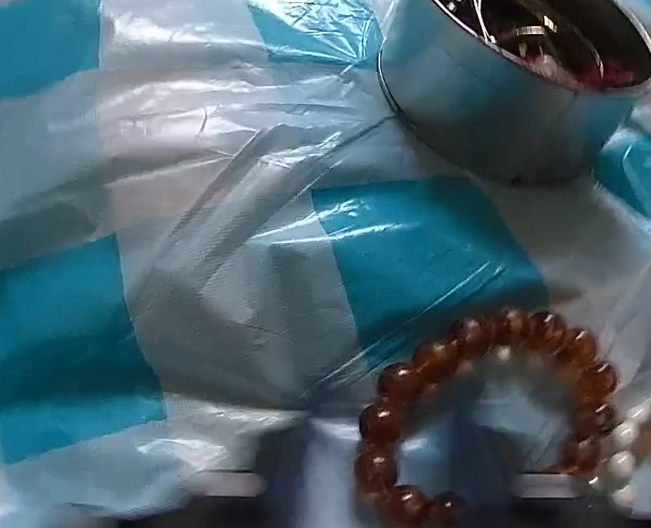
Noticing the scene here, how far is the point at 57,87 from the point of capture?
0.129 m

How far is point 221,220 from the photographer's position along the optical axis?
125 mm

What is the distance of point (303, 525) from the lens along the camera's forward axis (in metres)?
0.105

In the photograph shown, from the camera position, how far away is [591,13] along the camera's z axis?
162 mm

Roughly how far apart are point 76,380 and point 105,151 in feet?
0.204

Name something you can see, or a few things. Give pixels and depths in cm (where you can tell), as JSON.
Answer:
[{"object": "blue-checked plastic sheet", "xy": [50, 323], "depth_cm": 11.5}, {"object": "amber bead bracelet", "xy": [479, 411]}]

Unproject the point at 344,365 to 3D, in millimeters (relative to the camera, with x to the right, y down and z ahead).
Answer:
(4, 25, 120)

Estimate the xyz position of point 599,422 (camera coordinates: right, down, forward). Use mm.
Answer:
(77, 46, 118)

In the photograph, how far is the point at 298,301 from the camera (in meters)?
0.121

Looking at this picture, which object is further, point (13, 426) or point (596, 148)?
point (596, 148)

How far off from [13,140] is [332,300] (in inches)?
4.16

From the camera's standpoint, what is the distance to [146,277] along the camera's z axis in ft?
0.388

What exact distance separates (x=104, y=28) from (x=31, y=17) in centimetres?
3.4

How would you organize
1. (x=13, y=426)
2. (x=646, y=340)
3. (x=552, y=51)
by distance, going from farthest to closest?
(x=552, y=51)
(x=646, y=340)
(x=13, y=426)

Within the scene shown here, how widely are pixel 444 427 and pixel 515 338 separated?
0.032 metres

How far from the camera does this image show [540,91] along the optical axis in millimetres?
123

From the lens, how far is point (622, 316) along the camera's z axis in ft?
0.435
